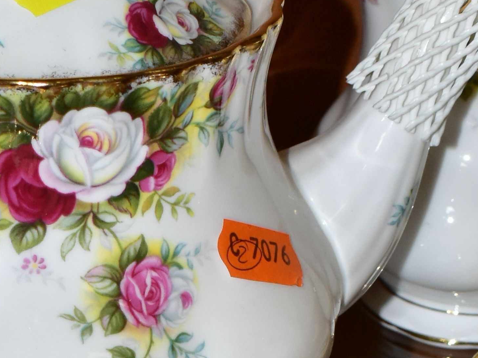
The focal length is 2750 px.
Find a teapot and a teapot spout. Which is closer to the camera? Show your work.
Teapot: at (2, 186), depth: about 58.4 cm
Teapot spout: at (360, 188), depth: about 64.2 cm
Depths: 58.4 < 64.2
Answer: teapot
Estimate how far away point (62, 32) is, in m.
0.593
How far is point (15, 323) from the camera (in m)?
0.590
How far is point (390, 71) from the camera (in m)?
0.638
